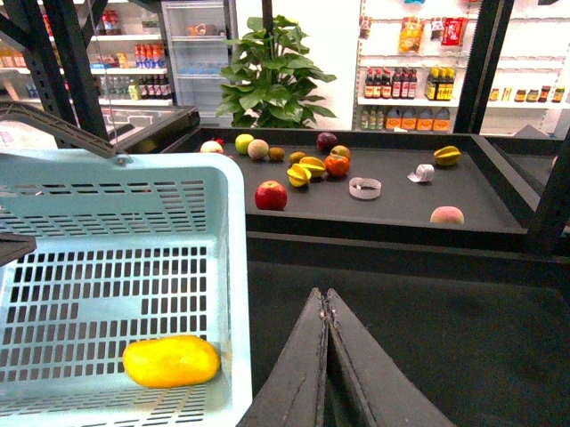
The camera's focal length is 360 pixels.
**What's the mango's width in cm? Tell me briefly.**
6 cm or so.

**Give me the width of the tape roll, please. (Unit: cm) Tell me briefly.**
Close to 10 cm.

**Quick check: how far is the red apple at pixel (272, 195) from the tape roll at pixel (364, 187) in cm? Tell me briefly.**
Estimated: 32 cm.

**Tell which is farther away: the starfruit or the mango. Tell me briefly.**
It would be the starfruit.

